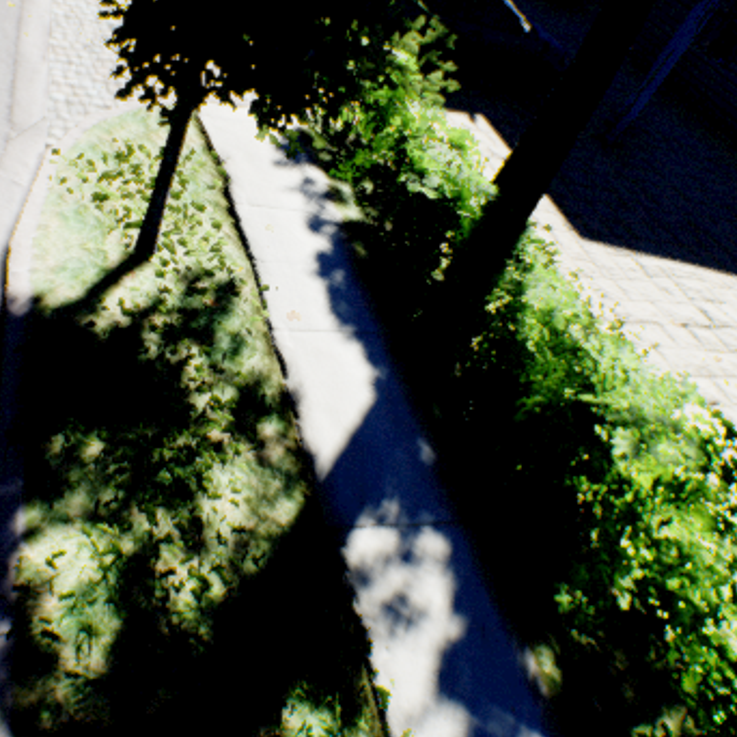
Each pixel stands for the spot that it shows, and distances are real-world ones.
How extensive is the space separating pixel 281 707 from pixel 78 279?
3.34 metres

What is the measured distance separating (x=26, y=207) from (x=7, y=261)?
620 mm

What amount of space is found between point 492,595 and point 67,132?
223 inches

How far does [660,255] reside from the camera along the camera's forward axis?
984cm

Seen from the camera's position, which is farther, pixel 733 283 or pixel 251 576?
pixel 733 283

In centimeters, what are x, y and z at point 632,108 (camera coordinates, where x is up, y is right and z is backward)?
(429, 423, -1142)

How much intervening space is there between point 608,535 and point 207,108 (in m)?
6.05

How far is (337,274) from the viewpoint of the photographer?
666 centimetres

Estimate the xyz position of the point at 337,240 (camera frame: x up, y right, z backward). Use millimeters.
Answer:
(1345, -344, -7017)

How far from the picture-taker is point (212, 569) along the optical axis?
4.33 metres

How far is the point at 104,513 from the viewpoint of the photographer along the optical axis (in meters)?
4.25

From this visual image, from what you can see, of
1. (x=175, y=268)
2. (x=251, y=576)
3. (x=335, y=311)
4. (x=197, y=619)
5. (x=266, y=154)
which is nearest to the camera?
(x=197, y=619)

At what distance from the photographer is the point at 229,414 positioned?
5076mm

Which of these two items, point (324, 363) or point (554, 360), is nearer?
point (554, 360)

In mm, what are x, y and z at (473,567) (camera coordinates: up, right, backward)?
(-1307, 663, -5218)

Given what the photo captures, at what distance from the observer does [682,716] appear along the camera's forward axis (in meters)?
5.33

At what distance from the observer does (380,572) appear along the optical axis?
4.87m

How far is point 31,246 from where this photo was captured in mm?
5268

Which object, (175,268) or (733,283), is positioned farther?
(733,283)

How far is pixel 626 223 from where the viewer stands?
33.3 feet

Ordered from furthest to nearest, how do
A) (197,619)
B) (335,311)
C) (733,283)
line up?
(733,283), (335,311), (197,619)

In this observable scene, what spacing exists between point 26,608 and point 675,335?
290 inches

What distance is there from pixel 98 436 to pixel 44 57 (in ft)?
17.2
